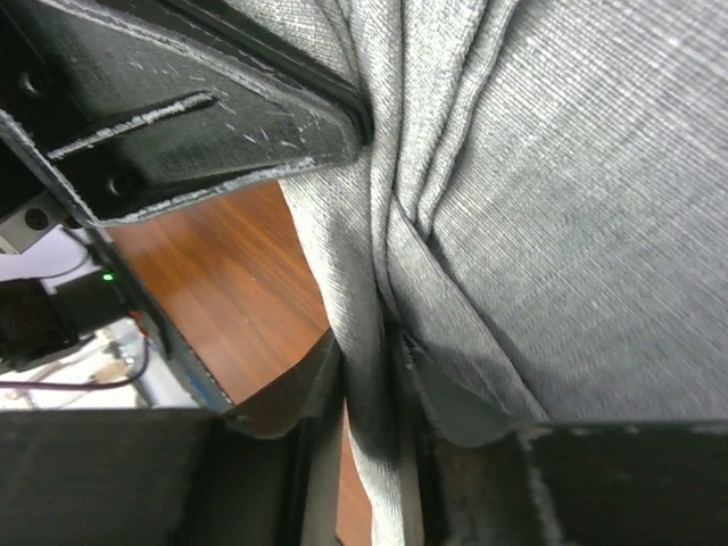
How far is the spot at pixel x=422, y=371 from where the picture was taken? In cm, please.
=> 11.0
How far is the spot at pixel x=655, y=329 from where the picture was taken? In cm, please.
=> 8.8
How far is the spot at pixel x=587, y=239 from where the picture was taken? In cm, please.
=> 9.0
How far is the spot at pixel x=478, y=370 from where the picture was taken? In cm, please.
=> 12.6
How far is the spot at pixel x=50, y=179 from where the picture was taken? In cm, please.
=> 11.8
